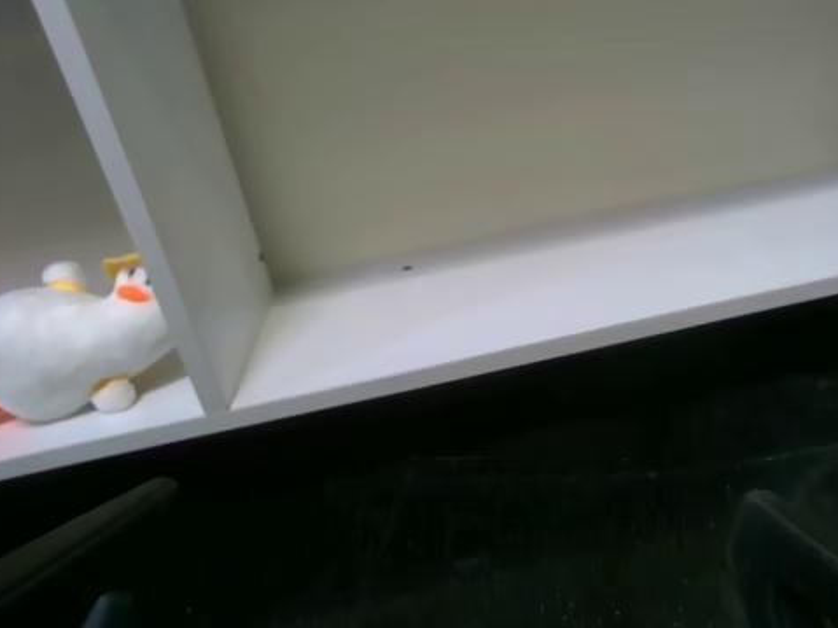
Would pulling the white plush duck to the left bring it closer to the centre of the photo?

No.

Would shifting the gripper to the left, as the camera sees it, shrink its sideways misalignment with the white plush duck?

Yes.

